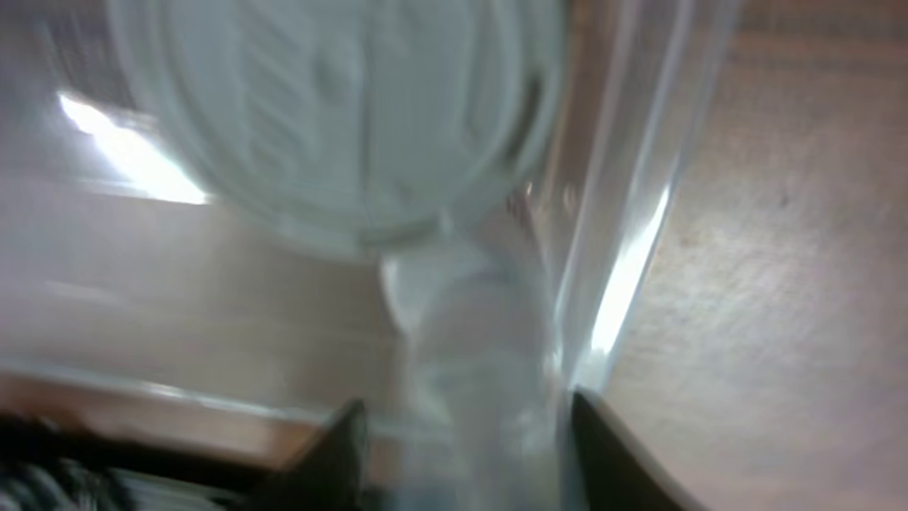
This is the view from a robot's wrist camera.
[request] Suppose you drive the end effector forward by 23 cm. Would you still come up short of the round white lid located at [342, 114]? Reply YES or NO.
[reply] NO.
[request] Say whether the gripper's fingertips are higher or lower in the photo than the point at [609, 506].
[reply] In the photo, the gripper's fingertips appear higher than the point at [609, 506].
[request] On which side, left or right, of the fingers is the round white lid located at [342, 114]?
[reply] To reach the round white lid located at [342, 114], the hand has to go left.
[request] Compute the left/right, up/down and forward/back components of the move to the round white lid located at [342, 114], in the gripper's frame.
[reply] Measured from the fingertips in gripper coordinates, the round white lid located at [342, 114] lies 4.4 cm left, 4.5 cm up and 11.9 cm forward.
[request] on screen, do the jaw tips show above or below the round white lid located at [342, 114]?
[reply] The jaw tips appear below the round white lid located at [342, 114] in the picture.
